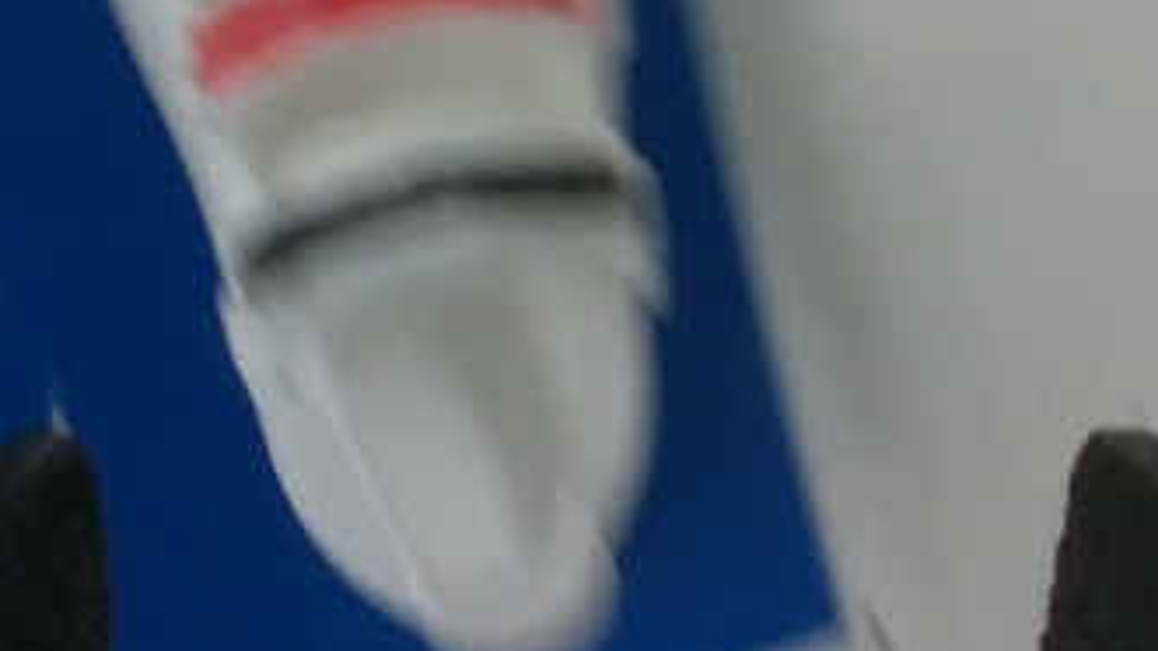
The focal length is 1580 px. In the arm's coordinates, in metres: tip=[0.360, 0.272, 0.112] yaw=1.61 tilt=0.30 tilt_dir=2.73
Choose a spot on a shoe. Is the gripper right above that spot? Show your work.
Shoe: at (379, 159)
Where the gripper would land: (495, 365)
Offset right in the image ~ -0.012 m
Offset up in the image ~ 0.023 m
Image right, in the arm's axes = (cos(yaw), sin(yaw)) = (cos(1.61), sin(1.61)) = (-0.039, 0.999)
Image up, in the arm's axes = (-sin(yaw), cos(yaw)) = (-0.999, -0.039)
Move = offset right * image right + offset up * image up = -0.012 * (-0.039, 0.999) + 0.023 * (-0.999, -0.039) = (-0.023, -0.013) m
Target = tip + move = (0.360, 0.272) + (-0.023, -0.013) = (0.337, 0.259) m
Length of the move = sqrt((-0.023)**2 + (-0.013)**2) = 0.026 m
Lined up (within 0.02 m)? 0.026 >= 0.02, so no
